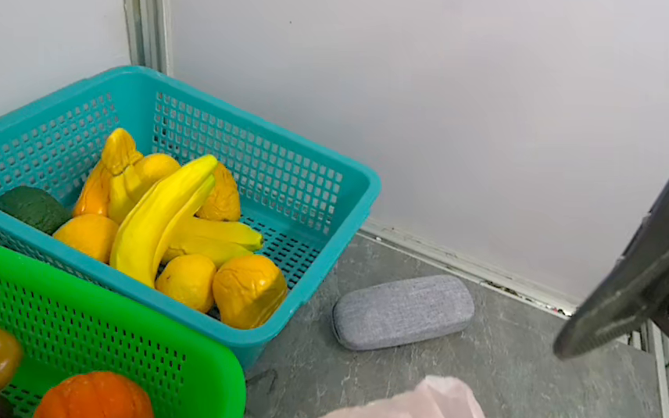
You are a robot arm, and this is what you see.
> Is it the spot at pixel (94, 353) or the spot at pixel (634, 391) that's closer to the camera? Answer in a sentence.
Between the spot at pixel (94, 353) and the spot at pixel (634, 391), the one closer to the camera is the spot at pixel (94, 353).
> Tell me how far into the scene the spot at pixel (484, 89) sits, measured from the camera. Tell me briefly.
The spot at pixel (484, 89) sits 59.2 centimeters from the camera.
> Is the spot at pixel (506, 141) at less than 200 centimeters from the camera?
Yes
